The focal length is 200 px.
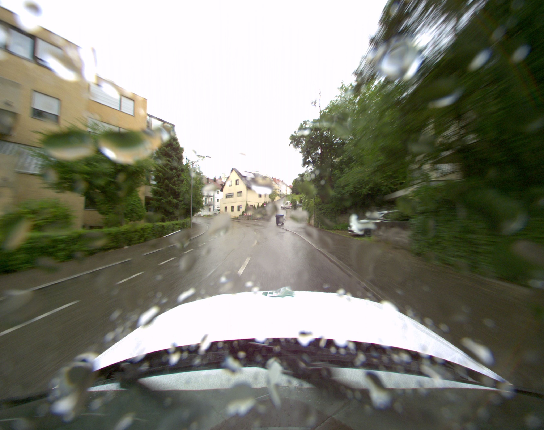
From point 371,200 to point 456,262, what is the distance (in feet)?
44.0

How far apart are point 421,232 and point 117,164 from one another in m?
13.2

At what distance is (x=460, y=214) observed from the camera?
195 inches

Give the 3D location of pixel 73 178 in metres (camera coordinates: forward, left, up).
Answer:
(8.36, 8.32, 1.42)

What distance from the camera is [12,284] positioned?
17.9ft

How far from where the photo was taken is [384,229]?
28.0ft

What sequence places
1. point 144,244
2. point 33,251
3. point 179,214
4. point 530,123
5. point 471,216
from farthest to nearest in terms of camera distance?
point 179,214 > point 144,244 > point 33,251 > point 471,216 > point 530,123

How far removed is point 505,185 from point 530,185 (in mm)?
385

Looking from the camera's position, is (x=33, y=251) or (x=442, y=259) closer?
(x=442, y=259)

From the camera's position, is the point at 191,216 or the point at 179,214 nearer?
the point at 179,214

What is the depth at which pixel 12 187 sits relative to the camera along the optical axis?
761 cm

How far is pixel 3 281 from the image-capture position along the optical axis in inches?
205

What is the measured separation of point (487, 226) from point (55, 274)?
11.9 metres

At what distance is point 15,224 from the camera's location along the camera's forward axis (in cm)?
671

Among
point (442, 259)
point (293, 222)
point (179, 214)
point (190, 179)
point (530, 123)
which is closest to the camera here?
point (530, 123)

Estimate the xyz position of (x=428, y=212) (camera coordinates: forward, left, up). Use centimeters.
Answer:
(618, -465, 5)

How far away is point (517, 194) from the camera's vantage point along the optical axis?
4.03 m

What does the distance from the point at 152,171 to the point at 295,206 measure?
5159 centimetres

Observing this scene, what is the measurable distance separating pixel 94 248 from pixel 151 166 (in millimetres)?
4305

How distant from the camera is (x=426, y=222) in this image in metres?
5.95

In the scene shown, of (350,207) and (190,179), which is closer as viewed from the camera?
(350,207)

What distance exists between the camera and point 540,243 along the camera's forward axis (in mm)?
3428

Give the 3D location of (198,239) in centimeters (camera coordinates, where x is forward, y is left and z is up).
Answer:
(1332, 506, -167)
